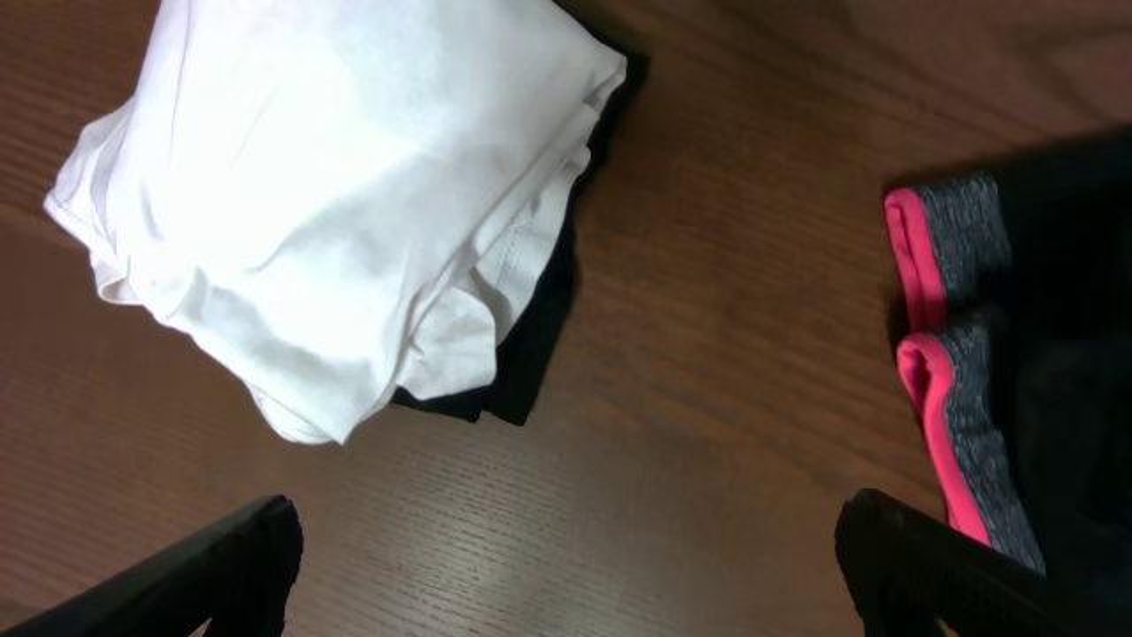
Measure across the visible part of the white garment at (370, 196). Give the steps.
True size ≈ 17.8 cm
Opposite edges: (136, 87), (538, 275)
Apparent size = √((538 − 136)² + (275 − 87)²) = 444 px
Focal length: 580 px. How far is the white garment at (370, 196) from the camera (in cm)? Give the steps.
Depth = focal length × true size / apparent size = 580 × 17.8 / 444 = 23.3 cm
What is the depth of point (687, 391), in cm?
29.5
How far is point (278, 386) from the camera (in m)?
0.238
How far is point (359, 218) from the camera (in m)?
0.222
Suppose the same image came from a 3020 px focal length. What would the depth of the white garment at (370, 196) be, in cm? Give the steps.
Depth = focal length × true size / apparent size = 3020 × 17.8 / 444 = 121.1 cm
